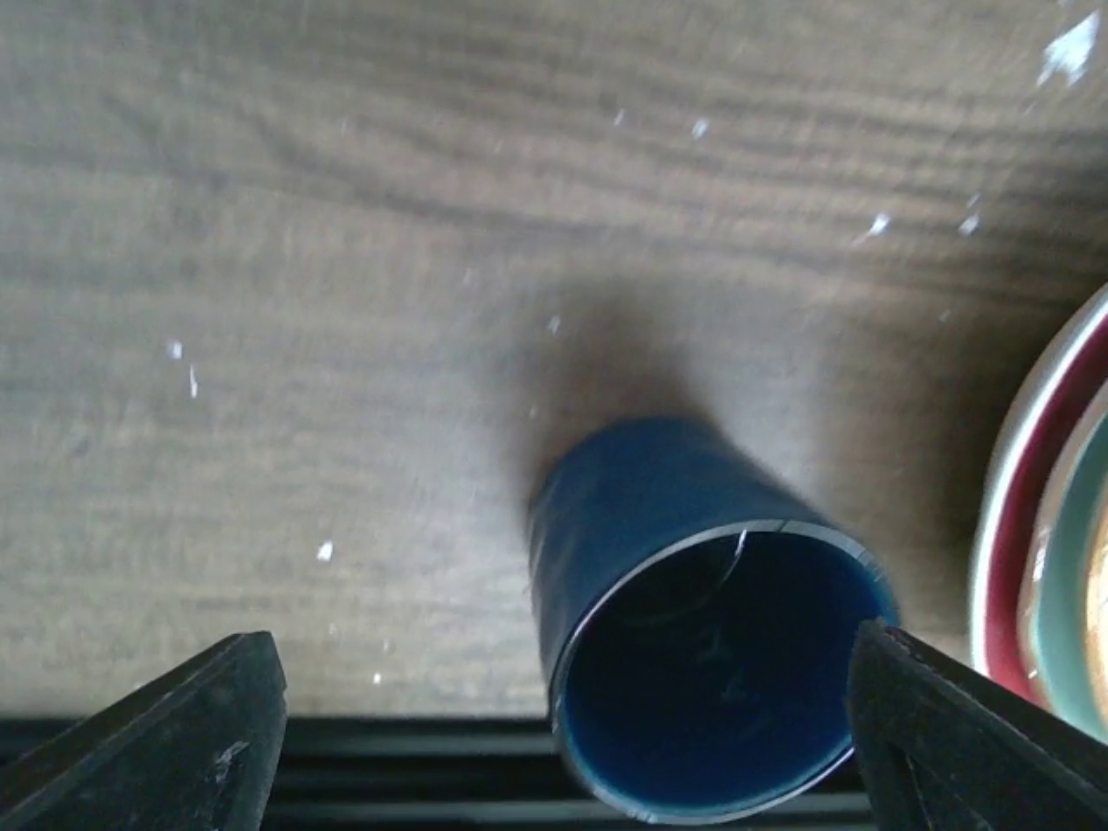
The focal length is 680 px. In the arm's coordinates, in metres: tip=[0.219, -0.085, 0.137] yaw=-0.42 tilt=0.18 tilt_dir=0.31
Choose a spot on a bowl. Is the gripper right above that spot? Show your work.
Bowl: pixel (1063, 381)
Spot straight below the gripper: (508, 402)
Gap right in the image ≈ 0.152 m
Gap up in the image ≈ 0.013 m
Image right, in the arm's axes = (cos(yaw), sin(yaw)) = (cos(-0.42), sin(-0.42)) = (0.913, -0.408)
Image up, in the arm's axes = (-sin(yaw), cos(yaw)) = (0.408, 0.913)
Move = gap right · image right + gap up · image up = 0.152 · (0.913, -0.408) + 0.013 · (0.408, 0.913) = (0.144, -0.050) m
Goal = tip + move = (0.219, -0.085) + (0.144, -0.050) = (0.363, -0.135) m
Distance to move = √(0.144² + (-0.050)²) = 0.152 m
Lined up (within 0.02 m)? 0.152 ≥ 0.02, so no
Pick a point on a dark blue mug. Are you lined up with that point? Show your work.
Dark blue mug: pixel (702, 601)
Spot straight below the gripper: (508, 402)
Gap right in the image ≈ 0.066 m
Gap up in the image ≈ -0.075 m
Image right, in the arm's axes = (cos(yaw), sin(yaw)) = (cos(-0.42), sin(-0.42)) = (0.913, -0.408)
Image up, in the arm's axes = (-sin(yaw), cos(yaw)) = (0.408, 0.913)
Move = gap right · image right + gap up · image up = 0.066 · (0.913, -0.408) + (-0.075) · (0.408, 0.913) = (0.030, -0.095) m
Goal = tip + move = (0.219, -0.085) + (0.030, -0.095) = (0.249, -0.180) m
Distance to move = √(0.030² + (-0.095)²) = 0.100 m
Lined up (within 0.02 m)? 0.100 ≥ 0.02, so no
